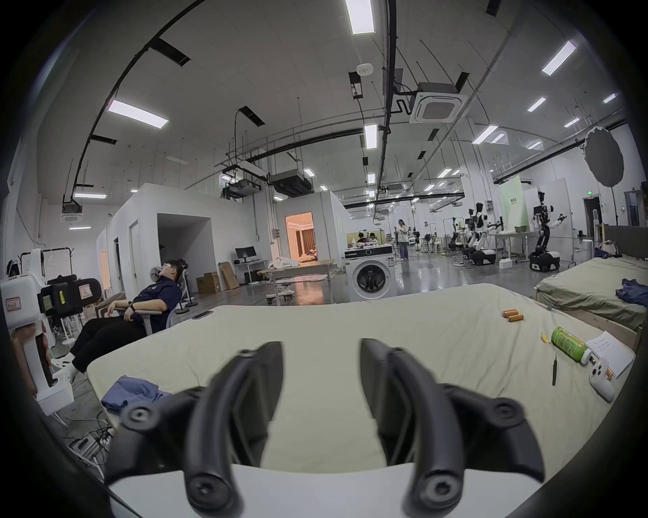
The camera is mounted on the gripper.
From the camera, how far is the pale green sheet-covered table at (351, 325)? [m]
It may not be in the frame, in which case answer "N/A". Answer: 0.82
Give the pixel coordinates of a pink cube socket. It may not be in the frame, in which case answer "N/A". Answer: N/A
